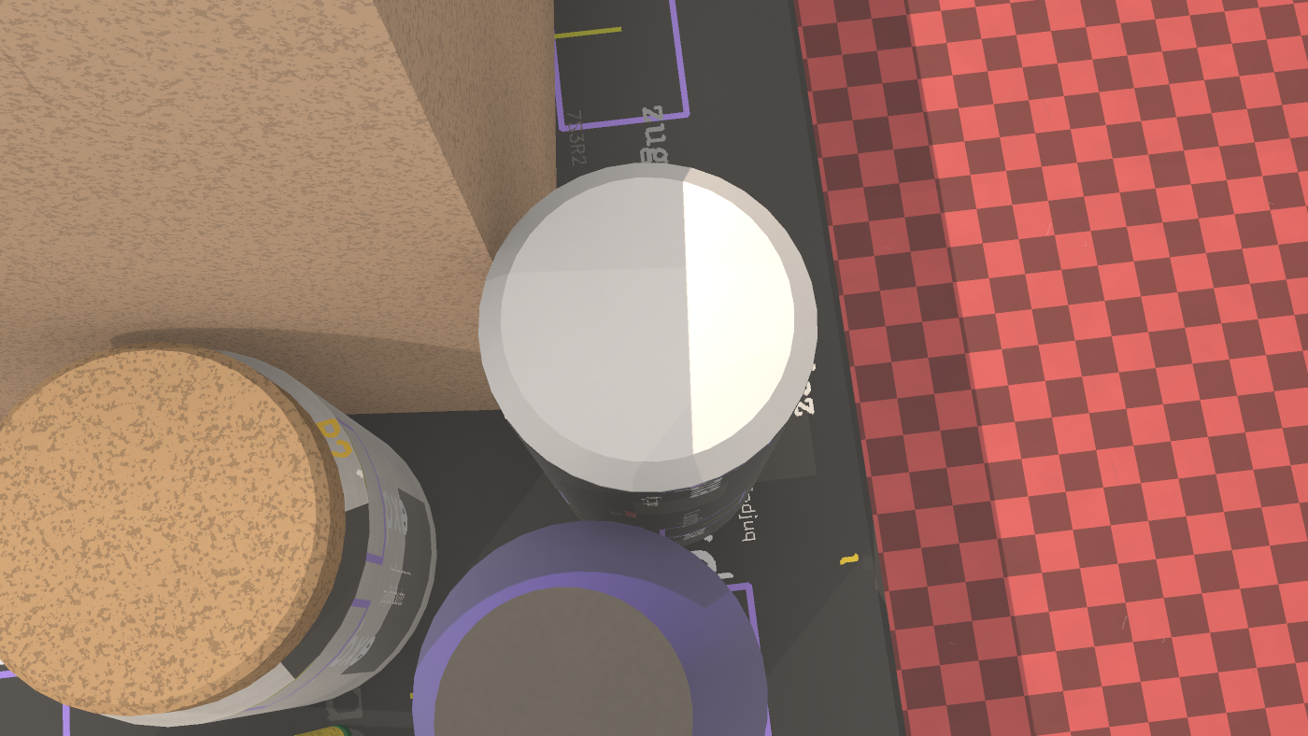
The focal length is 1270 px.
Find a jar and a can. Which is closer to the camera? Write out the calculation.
Jar: pixel (201, 539), depth ≈ 22.4 cm
Can: pixel (649, 344), depth ≈ 19.4 cm
Compare the depths: 19.4 < 22.4
Answer: can
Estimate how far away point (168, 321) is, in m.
0.23
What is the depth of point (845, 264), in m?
1.21
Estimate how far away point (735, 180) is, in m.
0.34
